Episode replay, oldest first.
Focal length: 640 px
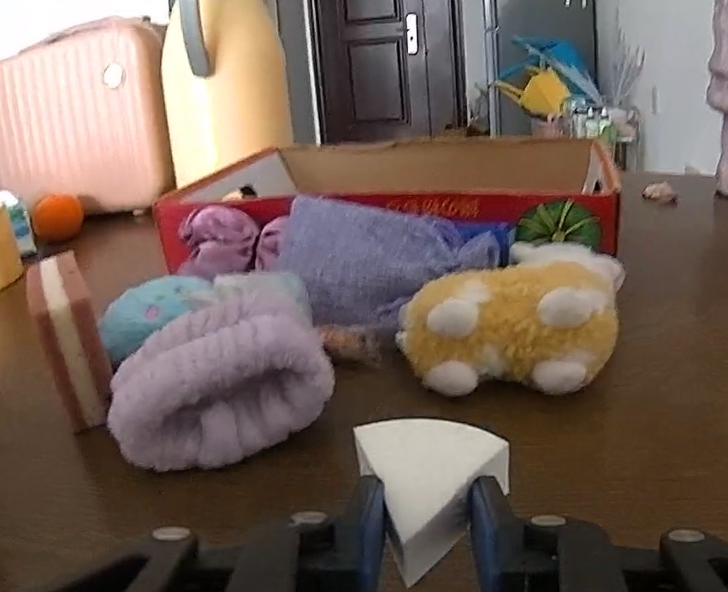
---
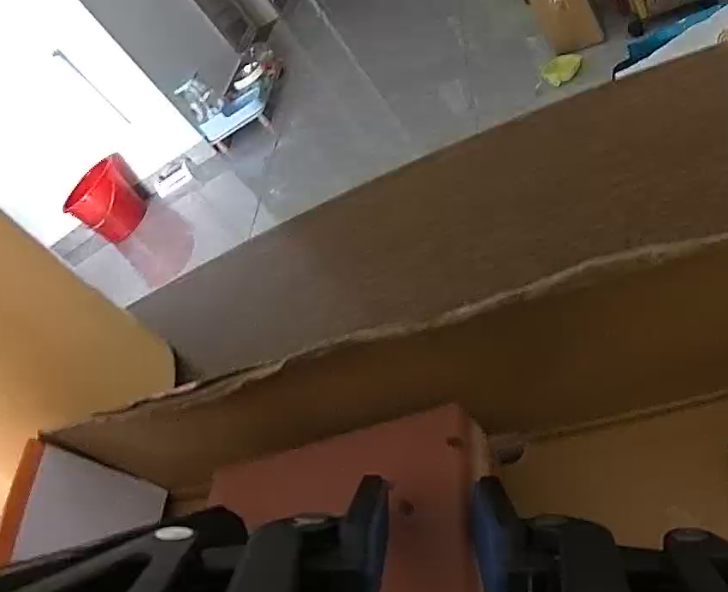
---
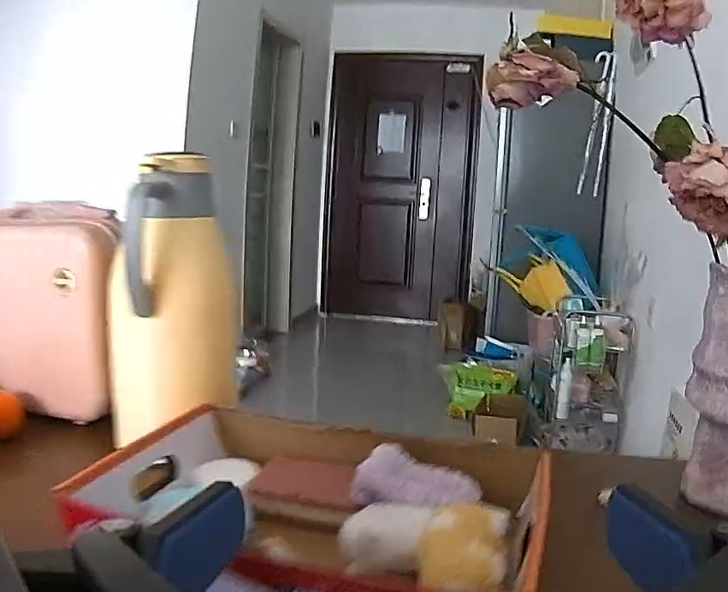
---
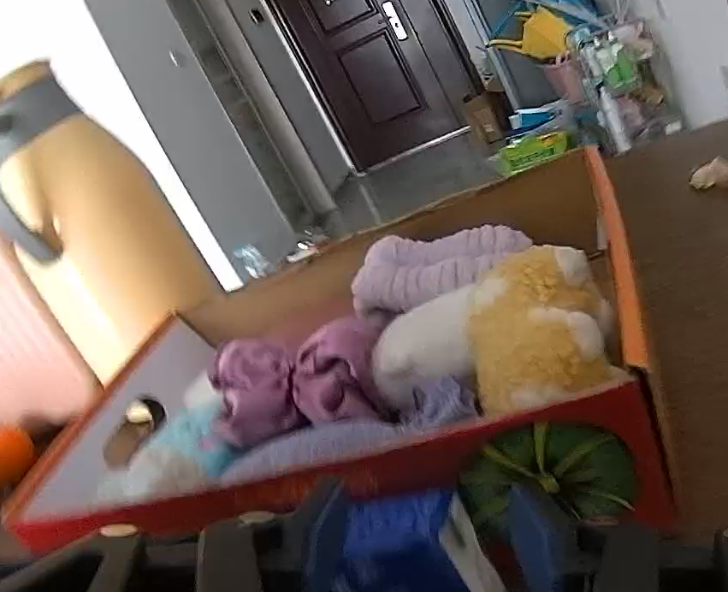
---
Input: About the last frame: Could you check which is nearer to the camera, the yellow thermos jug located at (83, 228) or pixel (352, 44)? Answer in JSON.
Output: {"answer": "yellow thermos jug located at (83, 228)"}
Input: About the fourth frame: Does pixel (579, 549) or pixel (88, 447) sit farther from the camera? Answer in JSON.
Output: {"answer": "pixel (88, 447)"}
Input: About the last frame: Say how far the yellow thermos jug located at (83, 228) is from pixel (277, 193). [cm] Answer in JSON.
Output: {"answer_cm": 336.7}
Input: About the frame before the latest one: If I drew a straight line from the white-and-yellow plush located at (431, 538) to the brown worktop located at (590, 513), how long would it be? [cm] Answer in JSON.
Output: {"answer_cm": 21.1}
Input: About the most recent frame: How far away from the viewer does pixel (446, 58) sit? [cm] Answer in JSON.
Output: {"answer_cm": 430.3}
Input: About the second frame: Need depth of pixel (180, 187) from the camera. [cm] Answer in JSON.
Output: {"answer_cm": 270.6}
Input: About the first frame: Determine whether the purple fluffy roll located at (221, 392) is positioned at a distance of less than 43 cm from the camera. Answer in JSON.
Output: {"answer": true}
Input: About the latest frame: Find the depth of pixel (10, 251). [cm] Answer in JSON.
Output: {"answer_cm": 52.0}
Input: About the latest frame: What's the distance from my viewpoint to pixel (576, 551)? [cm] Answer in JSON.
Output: {"answer_cm": 8.7}
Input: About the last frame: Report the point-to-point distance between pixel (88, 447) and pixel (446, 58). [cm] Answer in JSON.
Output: {"answer_cm": 439.9}
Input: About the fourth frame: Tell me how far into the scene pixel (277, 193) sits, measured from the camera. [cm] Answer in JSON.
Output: {"answer_cm": 375.1}
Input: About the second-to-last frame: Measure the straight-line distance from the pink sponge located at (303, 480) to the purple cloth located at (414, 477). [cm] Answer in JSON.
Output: {"answer_cm": 9.7}
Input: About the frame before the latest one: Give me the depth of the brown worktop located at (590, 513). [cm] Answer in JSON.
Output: {"answer_cm": 53.1}
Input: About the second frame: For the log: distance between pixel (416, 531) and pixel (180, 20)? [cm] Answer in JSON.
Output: {"answer_cm": 306.6}
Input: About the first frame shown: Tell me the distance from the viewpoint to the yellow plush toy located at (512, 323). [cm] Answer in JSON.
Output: {"answer_cm": 27.3}
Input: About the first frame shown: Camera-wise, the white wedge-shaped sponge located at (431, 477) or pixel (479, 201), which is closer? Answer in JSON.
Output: {"answer": "white wedge-shaped sponge located at (431, 477)"}
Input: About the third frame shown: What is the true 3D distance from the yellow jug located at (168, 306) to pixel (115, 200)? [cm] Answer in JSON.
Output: {"answer_cm": 259.5}
